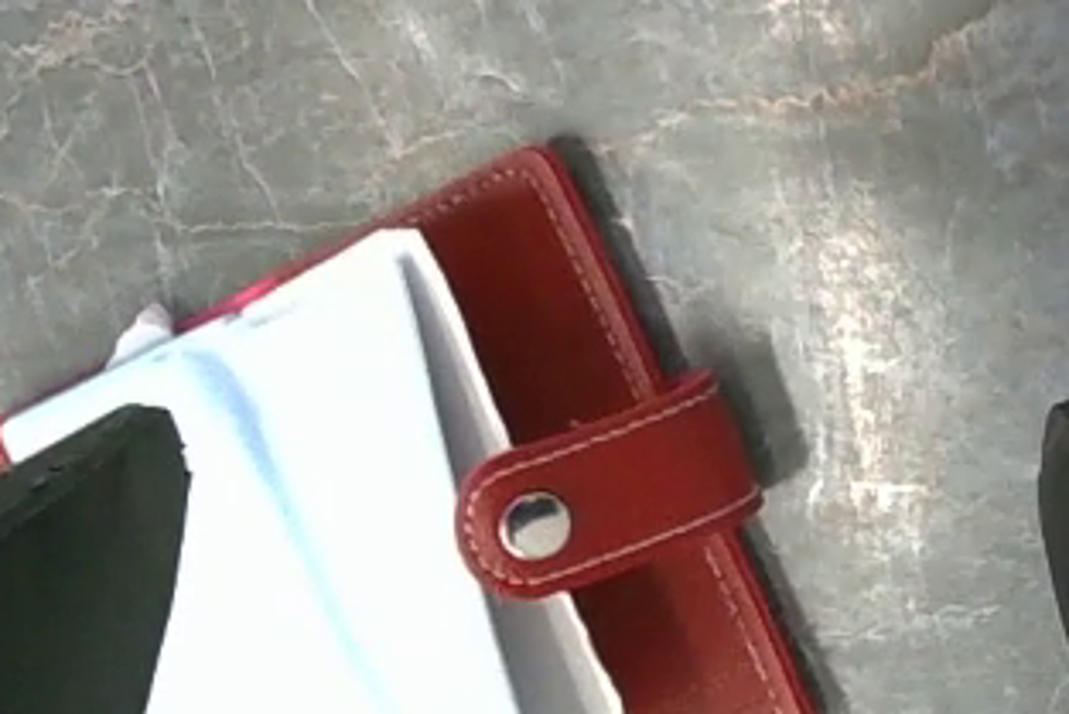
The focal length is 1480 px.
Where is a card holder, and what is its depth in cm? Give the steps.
Pixel: (606, 514)
Edge pixels: (478, 572), (695, 374)
Span in pixels = sqrt((695 - 478)**2 + (572 - 374)**2) = 294 px
True span ~ 4.1 cm
Distance = focal length * true span / span in pixels = 1480 * 4.1 / 294 = 20.6 cm
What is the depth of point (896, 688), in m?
0.222
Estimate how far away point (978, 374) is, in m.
0.203
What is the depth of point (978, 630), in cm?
21.3
